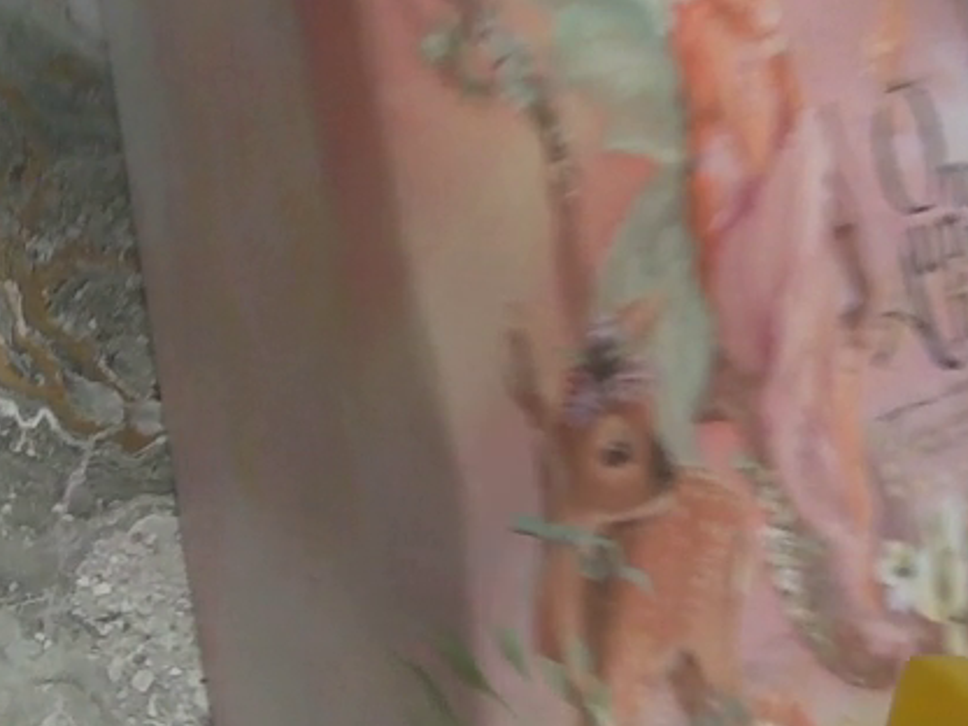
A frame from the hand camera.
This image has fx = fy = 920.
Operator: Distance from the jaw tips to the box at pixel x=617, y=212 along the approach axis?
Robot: 5.4 cm
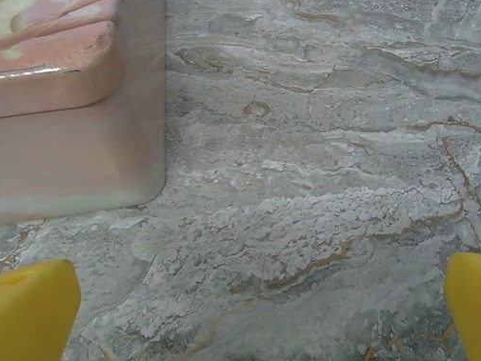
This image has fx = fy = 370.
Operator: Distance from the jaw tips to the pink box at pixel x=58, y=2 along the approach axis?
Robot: 5.5 cm
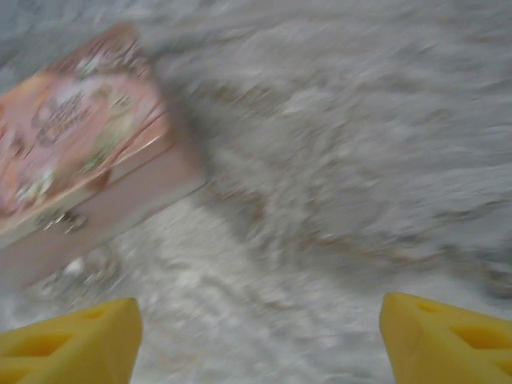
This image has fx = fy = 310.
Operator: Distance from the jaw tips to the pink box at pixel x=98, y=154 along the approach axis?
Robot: 16.8 cm
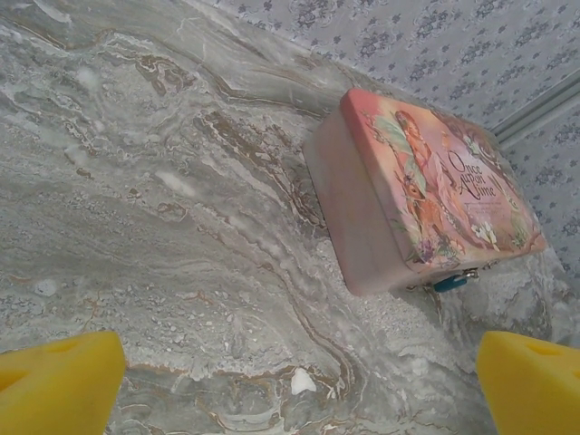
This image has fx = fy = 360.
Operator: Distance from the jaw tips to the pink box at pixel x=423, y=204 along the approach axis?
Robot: 20.8 cm
